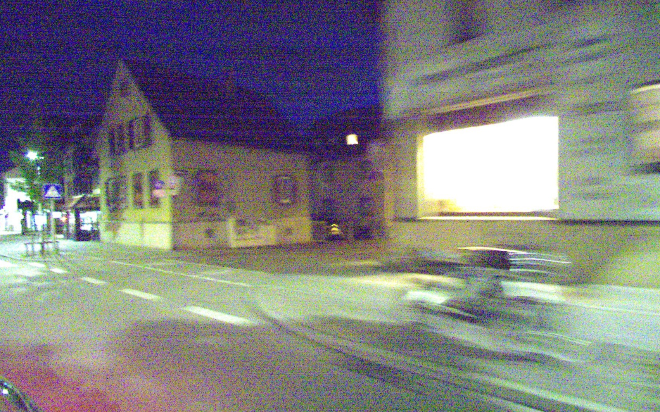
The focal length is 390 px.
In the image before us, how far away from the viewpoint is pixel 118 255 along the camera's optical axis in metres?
16.7

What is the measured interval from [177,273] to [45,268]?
19.0 feet

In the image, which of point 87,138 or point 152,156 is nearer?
point 152,156

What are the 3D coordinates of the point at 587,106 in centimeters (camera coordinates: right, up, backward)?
(462, 173, -694)

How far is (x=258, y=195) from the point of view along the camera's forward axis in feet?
69.0

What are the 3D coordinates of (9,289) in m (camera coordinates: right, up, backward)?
(-7.22, -1.84, -8.77)

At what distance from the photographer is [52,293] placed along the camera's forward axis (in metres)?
8.15

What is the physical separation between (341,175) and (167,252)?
1813 cm

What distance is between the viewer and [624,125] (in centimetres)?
656

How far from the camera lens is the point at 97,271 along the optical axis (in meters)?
11.8

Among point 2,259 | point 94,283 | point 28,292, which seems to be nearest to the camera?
point 28,292

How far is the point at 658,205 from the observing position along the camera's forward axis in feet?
20.6

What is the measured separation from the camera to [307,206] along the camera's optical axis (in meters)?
23.7

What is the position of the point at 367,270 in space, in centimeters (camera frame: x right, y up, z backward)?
(95, -161, -986)

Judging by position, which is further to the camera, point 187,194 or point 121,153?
point 121,153

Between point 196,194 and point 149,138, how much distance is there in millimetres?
3540

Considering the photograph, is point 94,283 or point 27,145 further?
point 27,145

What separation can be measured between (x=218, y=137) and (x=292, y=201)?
5.76m

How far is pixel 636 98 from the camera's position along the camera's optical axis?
21.3ft

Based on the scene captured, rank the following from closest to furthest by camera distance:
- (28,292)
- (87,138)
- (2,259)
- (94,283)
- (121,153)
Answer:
(28,292), (94,283), (2,259), (121,153), (87,138)

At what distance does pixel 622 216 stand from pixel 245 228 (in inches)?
630

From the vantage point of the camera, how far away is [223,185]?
1946 centimetres

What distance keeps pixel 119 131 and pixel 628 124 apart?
2216 cm
